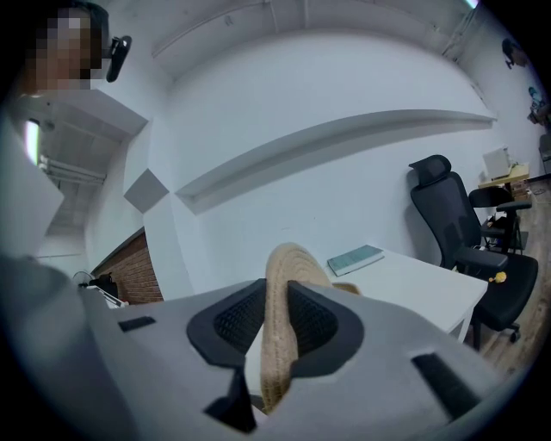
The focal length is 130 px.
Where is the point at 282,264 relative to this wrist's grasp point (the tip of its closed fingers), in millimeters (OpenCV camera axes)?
(13, -6, 14)

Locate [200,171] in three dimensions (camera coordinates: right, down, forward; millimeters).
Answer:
(-461, -267, 694)

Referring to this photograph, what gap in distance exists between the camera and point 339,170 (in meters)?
0.72

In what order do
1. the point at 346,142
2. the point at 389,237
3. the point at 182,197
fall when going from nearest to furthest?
the point at 389,237 < the point at 346,142 < the point at 182,197

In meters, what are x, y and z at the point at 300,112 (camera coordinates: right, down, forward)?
(0.133, -0.589, 0.616)

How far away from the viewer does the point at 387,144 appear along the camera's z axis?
0.67 meters

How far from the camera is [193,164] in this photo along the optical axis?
0.71 metres

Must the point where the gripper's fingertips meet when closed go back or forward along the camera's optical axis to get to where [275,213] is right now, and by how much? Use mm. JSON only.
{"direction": "forward", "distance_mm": 663}

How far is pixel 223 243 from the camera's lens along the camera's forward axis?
817 mm

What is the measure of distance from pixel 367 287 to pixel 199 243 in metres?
0.97

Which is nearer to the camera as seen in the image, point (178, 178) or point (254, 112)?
point (254, 112)

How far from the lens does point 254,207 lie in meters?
0.80

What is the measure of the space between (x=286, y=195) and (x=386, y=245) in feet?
2.27

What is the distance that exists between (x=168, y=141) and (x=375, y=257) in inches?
60.89

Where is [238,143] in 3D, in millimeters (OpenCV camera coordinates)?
(-213, -411, 661)

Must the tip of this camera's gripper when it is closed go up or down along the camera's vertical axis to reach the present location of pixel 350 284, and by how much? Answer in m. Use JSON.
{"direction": "down", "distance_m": 0.140}

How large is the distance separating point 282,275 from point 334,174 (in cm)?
76.5

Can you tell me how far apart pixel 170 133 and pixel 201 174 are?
2.071ft

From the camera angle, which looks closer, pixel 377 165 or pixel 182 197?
pixel 377 165

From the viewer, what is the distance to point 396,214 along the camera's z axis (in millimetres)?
641

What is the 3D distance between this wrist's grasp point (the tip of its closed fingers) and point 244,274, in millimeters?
774

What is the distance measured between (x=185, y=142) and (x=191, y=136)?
0.06 m

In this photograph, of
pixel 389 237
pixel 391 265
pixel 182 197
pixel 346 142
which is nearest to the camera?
pixel 391 265

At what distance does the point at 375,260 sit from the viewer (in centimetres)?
50.0

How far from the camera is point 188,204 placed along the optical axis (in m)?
0.83

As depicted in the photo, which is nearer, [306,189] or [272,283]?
[272,283]

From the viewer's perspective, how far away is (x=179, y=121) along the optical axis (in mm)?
782
